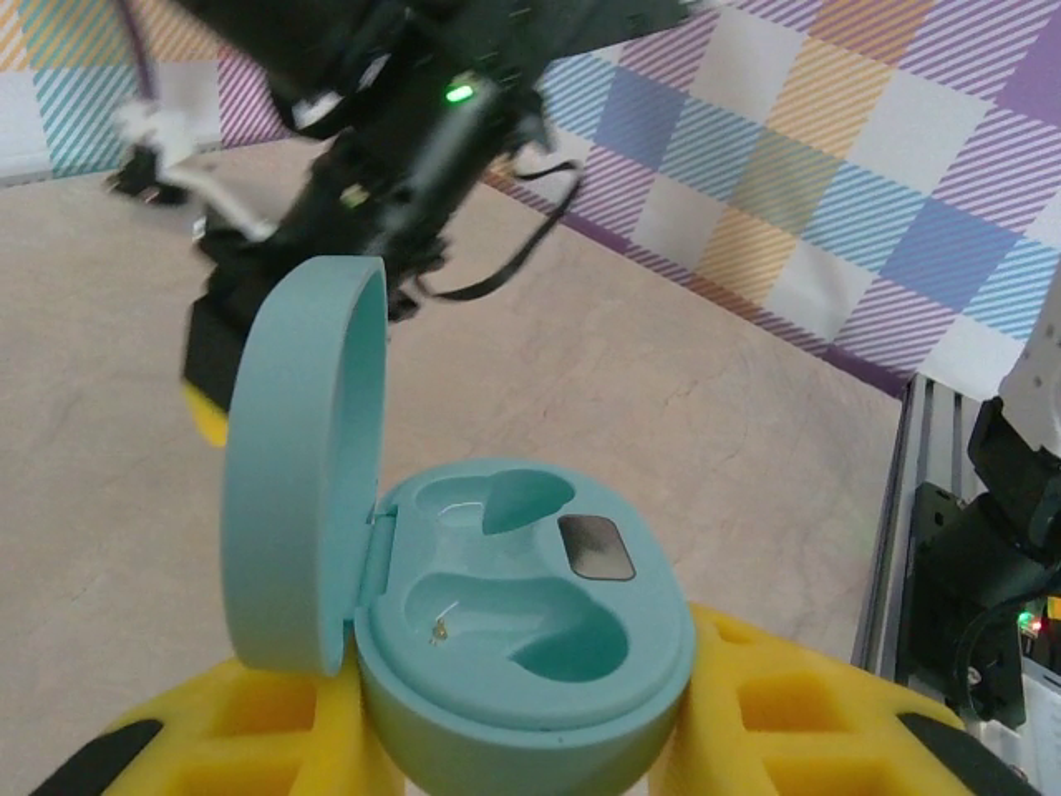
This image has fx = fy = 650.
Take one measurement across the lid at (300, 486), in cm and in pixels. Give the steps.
Real span ~ 4.4 cm
Edge pixels: (284, 670), (320, 257)
Span in pixels = sqrt((320 - 284)**2 + (670 - 257)**2) = 415 px
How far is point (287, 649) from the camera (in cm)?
6.1
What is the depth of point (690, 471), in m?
0.472
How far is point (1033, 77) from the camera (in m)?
0.551
